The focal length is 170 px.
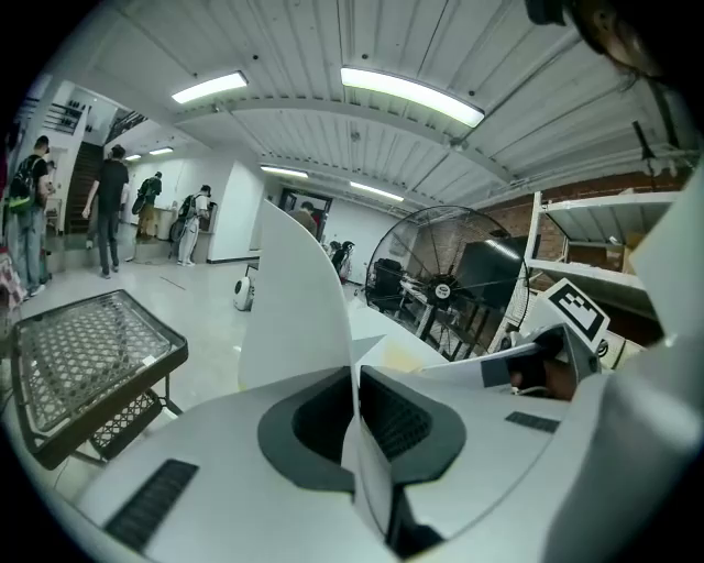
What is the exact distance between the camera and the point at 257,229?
4.52 metres

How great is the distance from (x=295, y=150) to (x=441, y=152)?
2.91m

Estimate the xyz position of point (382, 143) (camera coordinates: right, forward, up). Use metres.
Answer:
(0.436, 2.169, 2.269)

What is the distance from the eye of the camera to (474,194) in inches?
98.04

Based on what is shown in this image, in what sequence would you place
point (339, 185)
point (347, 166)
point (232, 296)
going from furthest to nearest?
point (339, 185) > point (347, 166) > point (232, 296)

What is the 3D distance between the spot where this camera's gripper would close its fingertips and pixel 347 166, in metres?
4.15

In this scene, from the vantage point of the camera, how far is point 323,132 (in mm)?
2172

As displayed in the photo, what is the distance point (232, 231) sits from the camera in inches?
138.63

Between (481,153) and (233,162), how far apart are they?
14.893ft

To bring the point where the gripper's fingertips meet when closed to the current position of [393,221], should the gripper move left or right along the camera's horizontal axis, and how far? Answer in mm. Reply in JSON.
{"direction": "right", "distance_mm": 1195}

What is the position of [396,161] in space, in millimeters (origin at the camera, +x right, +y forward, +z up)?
(754, 2559, 2250)

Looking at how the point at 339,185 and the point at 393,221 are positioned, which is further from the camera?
the point at 393,221

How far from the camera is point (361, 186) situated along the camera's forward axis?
336.1cm

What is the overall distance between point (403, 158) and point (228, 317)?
11.729 feet

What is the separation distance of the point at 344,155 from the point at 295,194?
2.73 metres

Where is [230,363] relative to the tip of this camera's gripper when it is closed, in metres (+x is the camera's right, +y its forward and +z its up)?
(-1.029, 0.991, -0.593)

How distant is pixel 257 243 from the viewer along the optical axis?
476.7 centimetres

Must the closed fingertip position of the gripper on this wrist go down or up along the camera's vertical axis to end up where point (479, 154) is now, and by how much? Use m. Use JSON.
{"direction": "up", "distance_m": 1.729}

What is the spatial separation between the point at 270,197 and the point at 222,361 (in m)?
4.98

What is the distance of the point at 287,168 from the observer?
10.362ft

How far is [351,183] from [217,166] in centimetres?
312.9

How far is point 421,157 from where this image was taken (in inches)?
87.65

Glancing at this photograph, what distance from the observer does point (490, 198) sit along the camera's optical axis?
2.01 meters

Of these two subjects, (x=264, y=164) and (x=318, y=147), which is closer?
(x=318, y=147)

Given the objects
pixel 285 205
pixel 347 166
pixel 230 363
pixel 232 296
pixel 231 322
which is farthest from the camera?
pixel 285 205

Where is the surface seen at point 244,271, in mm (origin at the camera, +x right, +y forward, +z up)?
(-2601, 3501, 326)

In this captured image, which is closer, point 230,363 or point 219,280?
point 230,363
